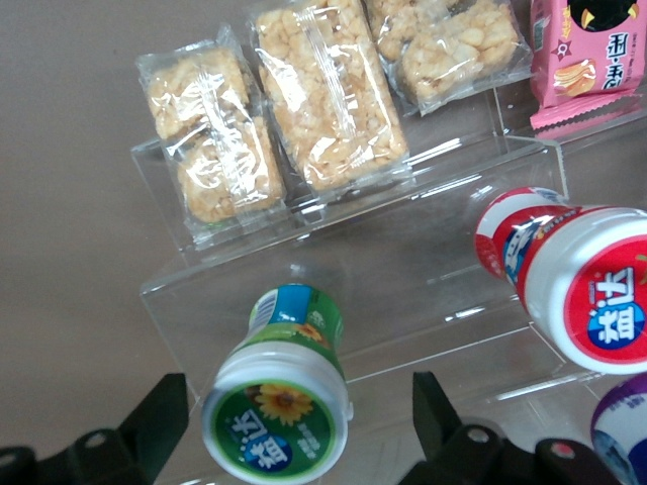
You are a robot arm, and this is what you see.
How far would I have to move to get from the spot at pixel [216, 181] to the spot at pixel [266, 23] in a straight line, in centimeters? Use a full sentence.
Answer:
The actual distance between the spot at pixel [216, 181] and the spot at pixel [266, 23] is close to 10 centimeters.
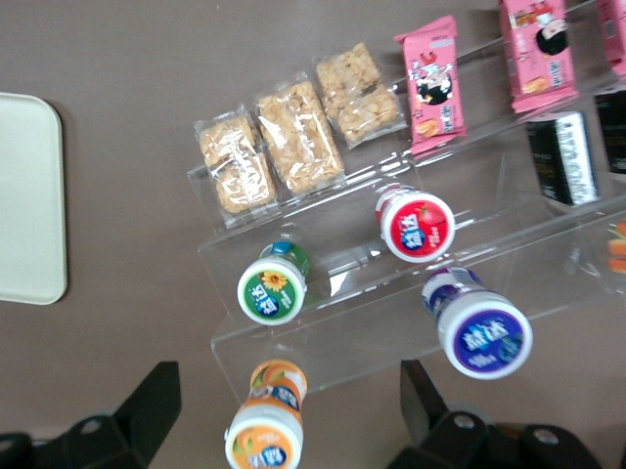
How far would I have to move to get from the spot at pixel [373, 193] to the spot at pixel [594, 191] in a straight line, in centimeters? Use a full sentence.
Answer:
The actual distance between the spot at pixel [373, 193] and the spot at pixel [594, 191] is close to 21 centimeters.
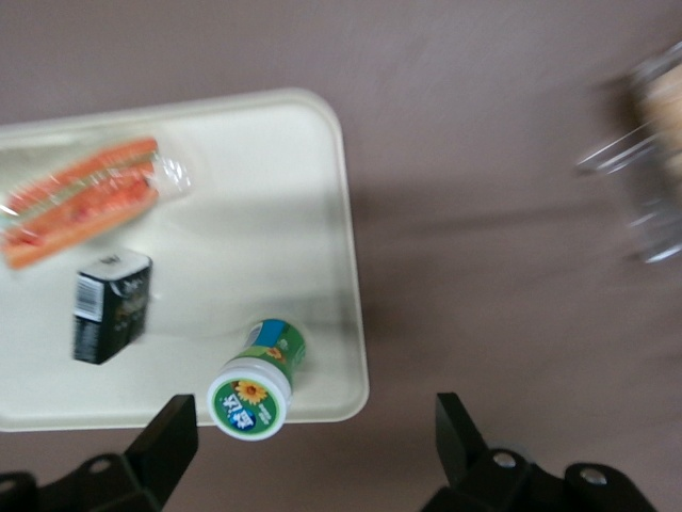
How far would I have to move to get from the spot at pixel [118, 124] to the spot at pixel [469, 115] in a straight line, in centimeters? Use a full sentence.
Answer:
The actual distance between the spot at pixel [118, 124] and the spot at pixel [469, 115] is close to 26 centimeters.
